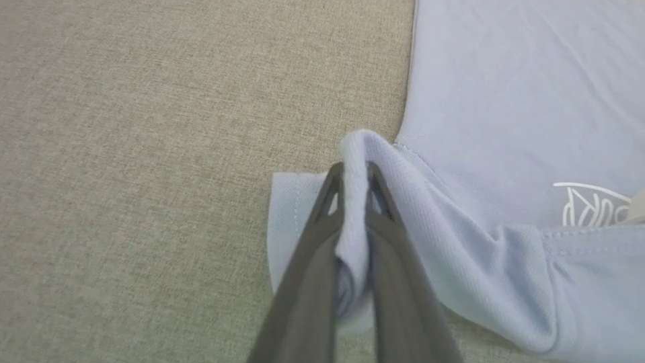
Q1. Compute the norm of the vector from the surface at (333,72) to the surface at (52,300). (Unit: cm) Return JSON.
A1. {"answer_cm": 17.1}

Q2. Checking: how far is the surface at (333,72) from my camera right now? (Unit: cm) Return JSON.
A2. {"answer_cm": 19.3}

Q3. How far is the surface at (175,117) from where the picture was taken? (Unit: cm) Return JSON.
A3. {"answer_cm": 17.2}

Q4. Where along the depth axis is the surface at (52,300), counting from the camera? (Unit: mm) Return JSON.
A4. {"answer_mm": 136}

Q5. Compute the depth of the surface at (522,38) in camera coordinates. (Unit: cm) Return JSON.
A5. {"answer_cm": 22.6}

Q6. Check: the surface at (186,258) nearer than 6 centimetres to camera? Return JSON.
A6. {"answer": false}

